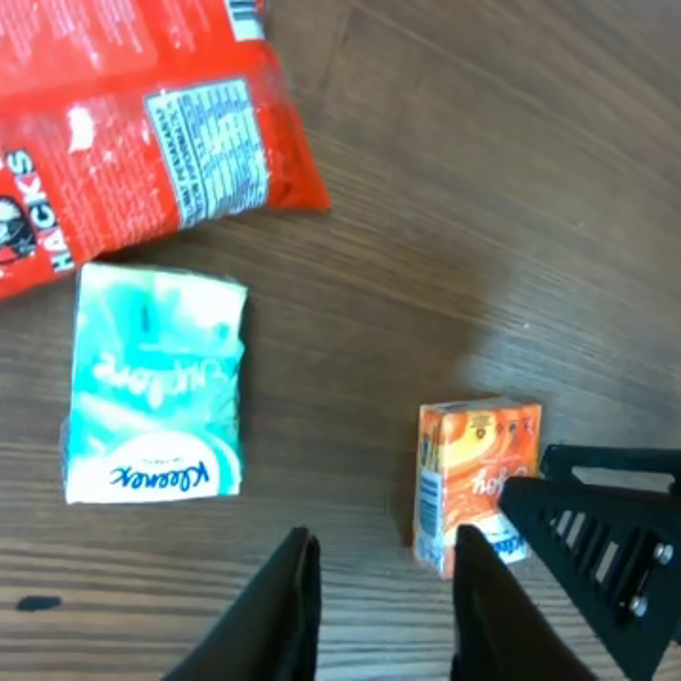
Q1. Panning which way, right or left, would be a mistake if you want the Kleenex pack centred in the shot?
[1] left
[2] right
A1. 2

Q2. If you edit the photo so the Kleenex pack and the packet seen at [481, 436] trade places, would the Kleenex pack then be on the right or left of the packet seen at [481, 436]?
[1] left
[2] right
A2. 2

